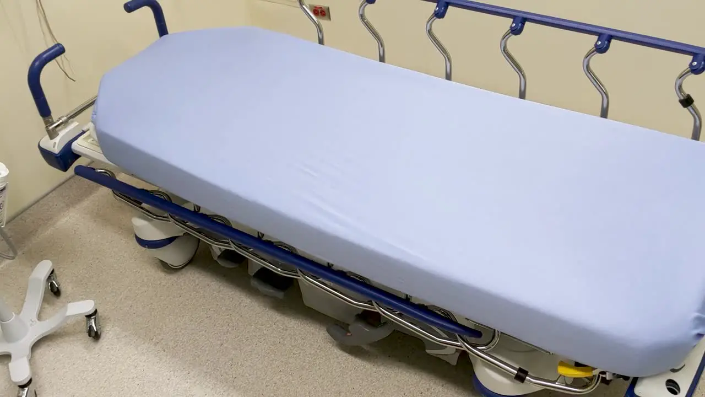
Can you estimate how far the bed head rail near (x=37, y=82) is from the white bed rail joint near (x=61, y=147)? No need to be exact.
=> about 0.2 m
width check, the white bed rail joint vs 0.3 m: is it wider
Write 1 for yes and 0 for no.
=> 0
